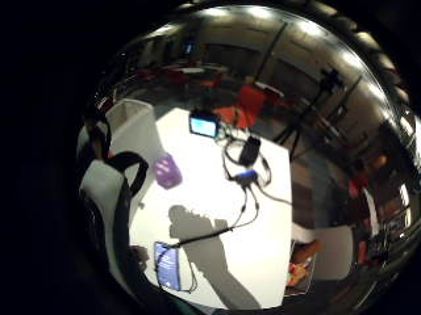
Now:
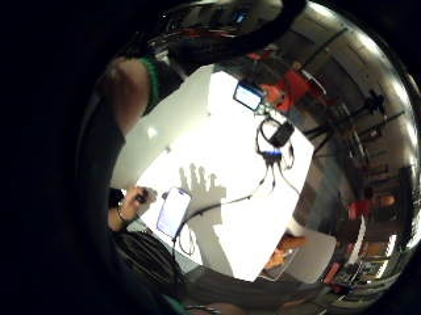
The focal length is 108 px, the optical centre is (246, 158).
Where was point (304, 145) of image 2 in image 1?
[277, 151]
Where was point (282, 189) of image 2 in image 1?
[268, 207]
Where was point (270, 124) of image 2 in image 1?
[234, 145]
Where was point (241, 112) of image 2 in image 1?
[200, 143]
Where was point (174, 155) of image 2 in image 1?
[149, 207]
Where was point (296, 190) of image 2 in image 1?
[285, 201]
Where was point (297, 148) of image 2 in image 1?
[271, 159]
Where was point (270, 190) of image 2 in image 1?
[255, 214]
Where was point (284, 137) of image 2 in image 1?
[253, 152]
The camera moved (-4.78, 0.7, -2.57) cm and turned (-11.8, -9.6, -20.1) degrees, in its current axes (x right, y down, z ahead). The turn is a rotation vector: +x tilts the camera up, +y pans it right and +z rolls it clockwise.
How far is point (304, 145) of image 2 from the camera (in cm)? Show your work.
In image 1: (277, 151)
Lens distortion: too large to triangulate
Estimated depth ≈ 53.5 cm
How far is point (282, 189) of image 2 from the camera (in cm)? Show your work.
In image 1: (268, 207)
Lens distortion: small
Without the rotation = (268, 207) rotated by (11.8, 9.6, 20.1) degrees = (271, 191)
Disparity in x = 271 - 282 = -11 px
Pixels from centre = 271 - 246 = 25 px
Depth = (focal length · move right - pixels from centre · move ahead) / disparity = (108 · (-4.78) - 25 · (-2.57)) / (-11) = (-516.24 - (-64.25)) / (-11) = -451.99 / (-11) = 41.1 cm
